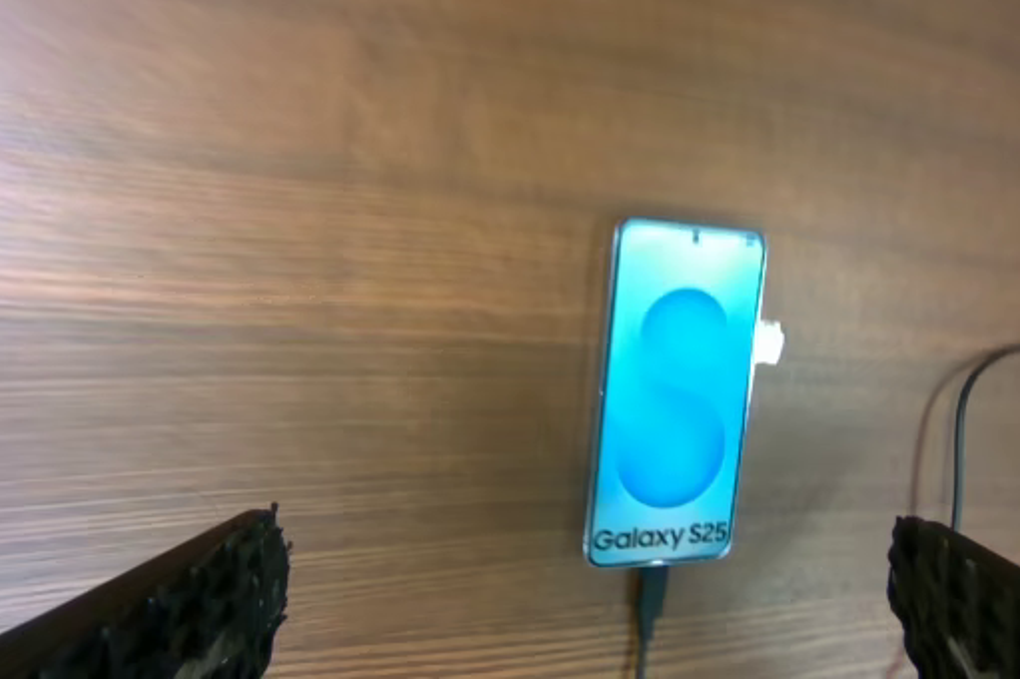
### Tell me how long the phone is, end to end.
14.5 cm.

### What's the depth to the phone?
26.8 cm.

